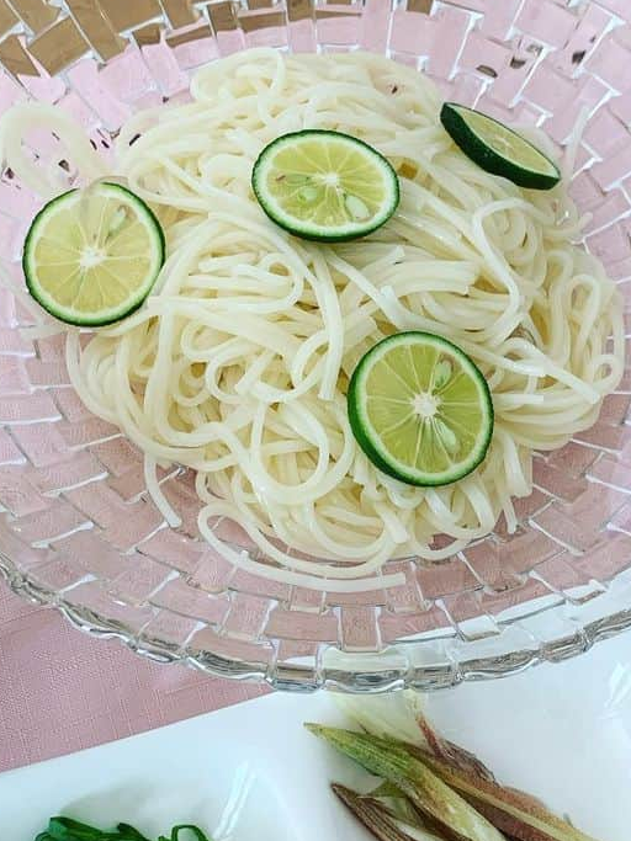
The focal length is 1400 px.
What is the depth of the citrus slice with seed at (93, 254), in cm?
36.1
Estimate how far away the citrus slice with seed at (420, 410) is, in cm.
35.0
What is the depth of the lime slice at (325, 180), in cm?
37.1
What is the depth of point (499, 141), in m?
0.38
